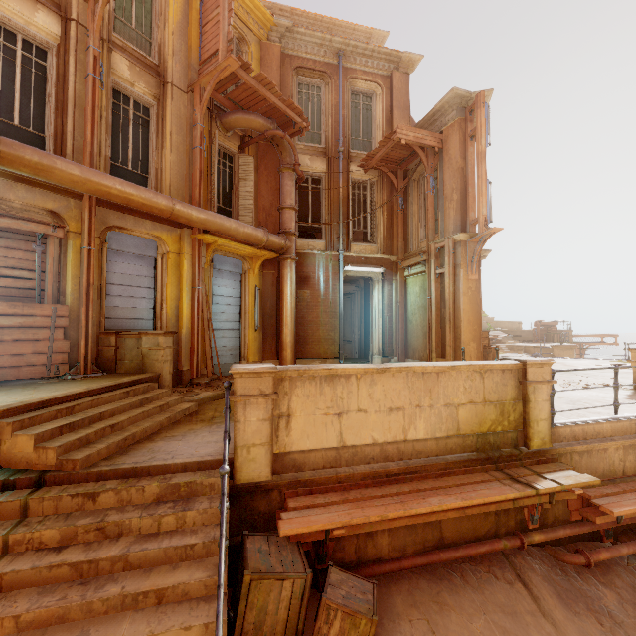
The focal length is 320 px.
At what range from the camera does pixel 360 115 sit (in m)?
13.5

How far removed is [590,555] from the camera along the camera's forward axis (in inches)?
199

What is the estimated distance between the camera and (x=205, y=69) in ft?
30.3

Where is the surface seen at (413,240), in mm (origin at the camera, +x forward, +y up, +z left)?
(12852, 3112, -3876)

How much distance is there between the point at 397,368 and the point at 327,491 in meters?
1.99

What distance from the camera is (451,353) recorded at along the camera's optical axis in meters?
10.0

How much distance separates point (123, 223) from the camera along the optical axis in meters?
7.80

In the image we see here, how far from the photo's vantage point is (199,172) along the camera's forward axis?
919 centimetres

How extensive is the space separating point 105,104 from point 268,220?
542 cm

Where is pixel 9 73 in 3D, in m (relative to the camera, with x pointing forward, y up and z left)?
(6.55, 5.05, 6.36)

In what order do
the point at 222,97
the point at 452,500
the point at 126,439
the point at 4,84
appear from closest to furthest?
the point at 452,500 < the point at 126,439 < the point at 4,84 < the point at 222,97

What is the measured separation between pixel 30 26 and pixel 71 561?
9.92 m

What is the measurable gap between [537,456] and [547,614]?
2056mm

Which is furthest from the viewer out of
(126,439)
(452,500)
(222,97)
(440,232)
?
(440,232)

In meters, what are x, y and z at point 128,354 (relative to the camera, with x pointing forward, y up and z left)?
(7.47, -0.85, 4.45)

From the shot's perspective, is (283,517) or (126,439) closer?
(283,517)

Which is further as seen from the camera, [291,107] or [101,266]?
[291,107]

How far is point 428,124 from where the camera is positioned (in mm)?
11305

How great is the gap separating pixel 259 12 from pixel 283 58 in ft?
4.86

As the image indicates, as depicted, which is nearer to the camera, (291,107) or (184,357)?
(184,357)

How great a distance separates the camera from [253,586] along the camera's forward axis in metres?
3.24

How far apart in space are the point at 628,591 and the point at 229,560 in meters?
6.05

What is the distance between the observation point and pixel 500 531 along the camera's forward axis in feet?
16.7
